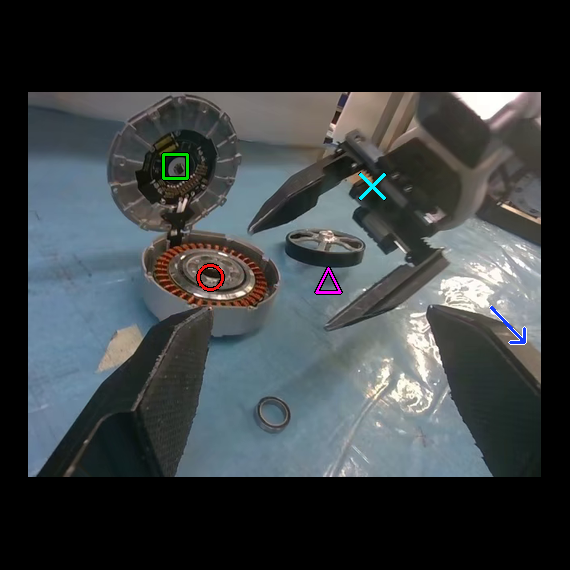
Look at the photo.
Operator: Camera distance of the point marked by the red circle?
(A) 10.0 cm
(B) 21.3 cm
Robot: B
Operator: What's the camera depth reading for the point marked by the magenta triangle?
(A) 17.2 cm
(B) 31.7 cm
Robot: B
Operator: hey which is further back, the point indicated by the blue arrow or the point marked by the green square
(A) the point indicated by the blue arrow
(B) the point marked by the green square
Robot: B
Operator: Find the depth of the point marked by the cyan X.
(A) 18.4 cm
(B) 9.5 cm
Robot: A
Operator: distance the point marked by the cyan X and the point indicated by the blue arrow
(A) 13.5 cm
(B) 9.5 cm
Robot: A
